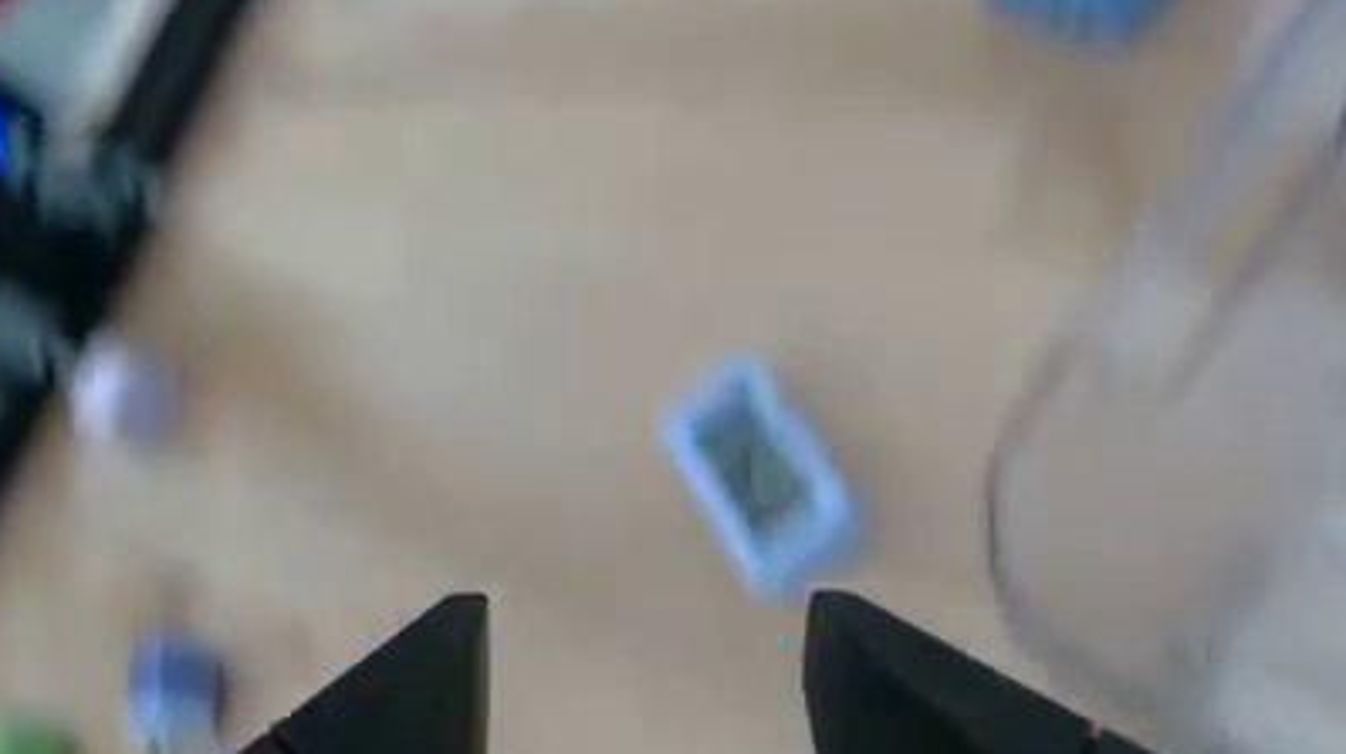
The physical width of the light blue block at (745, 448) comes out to 3.8 cm.
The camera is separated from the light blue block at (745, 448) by 31.7 cm.
